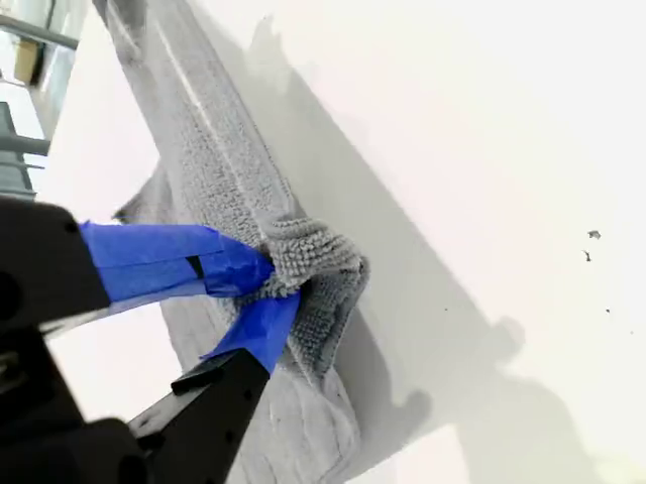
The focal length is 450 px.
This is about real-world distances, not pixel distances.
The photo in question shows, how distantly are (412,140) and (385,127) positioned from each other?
0.048ft

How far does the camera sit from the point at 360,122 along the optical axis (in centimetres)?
19.7

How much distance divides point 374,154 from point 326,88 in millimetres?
44

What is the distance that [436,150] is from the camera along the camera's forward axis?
6.82 inches

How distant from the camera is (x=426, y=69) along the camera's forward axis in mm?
177

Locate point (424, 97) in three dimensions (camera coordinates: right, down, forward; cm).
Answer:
(3.8, -5.6, 17.7)

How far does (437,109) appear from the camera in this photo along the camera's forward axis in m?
0.173

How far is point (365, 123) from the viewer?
0.639 feet

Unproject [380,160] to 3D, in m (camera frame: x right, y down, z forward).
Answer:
(0.022, -0.034, 0.190)

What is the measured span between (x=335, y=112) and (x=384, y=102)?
1.03 inches

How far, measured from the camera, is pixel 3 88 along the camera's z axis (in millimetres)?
2649

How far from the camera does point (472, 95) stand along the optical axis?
0.164m

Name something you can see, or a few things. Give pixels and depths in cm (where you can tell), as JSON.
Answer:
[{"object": "towel", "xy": [217, 170]}, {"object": "table", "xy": [454, 151], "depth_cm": 16.9}]

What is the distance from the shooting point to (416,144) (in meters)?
0.179
